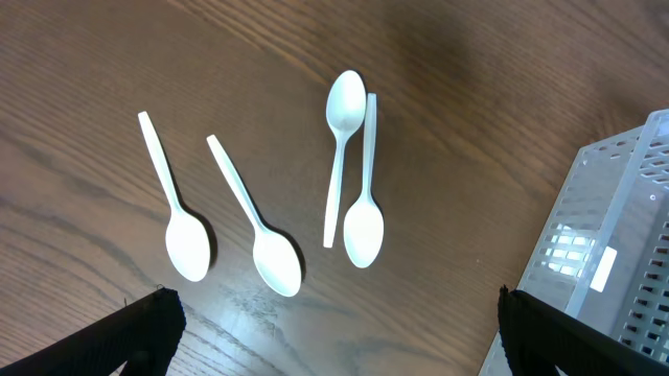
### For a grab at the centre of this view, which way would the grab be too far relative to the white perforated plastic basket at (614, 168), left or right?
left

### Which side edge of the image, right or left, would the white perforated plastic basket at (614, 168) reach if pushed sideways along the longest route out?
left

